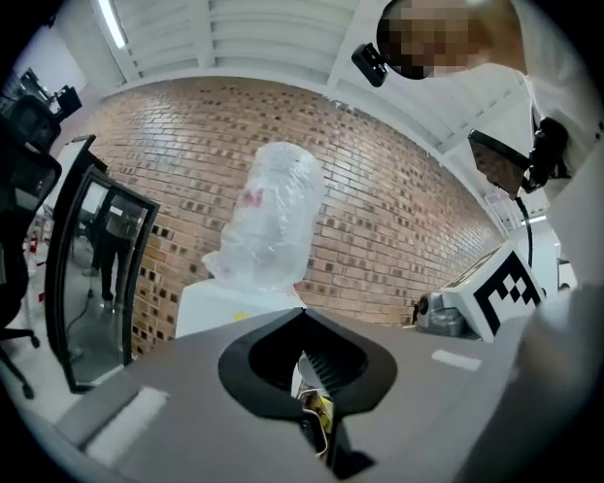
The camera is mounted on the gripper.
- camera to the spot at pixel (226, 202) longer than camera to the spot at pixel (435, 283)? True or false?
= false
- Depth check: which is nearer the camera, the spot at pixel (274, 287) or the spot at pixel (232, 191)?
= spot at pixel (274, 287)
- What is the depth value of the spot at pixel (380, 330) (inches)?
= 2.8
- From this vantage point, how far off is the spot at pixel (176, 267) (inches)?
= 22.8
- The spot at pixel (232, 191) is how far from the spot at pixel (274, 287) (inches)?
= 22.6
